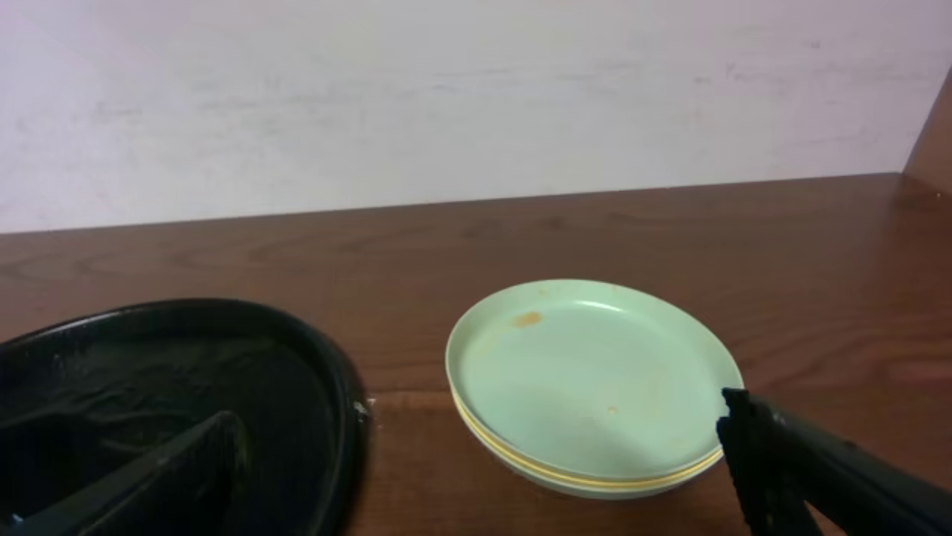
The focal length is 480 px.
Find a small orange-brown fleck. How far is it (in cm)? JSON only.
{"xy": [527, 319], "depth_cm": 38.0}
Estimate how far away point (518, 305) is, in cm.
38.0
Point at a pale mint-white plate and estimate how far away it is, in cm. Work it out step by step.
Location: (589, 371)
Opposite edges: (446, 361), (721, 403)
Size in pixels = √((721 - 446)² + (403 - 361)²) = 278 px
True size ≈ 17.6 cm
Distance from the camera = focal length × true size / size in pixels = 480 × 17.6 / 278 = 30.4 cm
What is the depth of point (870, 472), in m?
0.06
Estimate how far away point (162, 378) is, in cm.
35.9
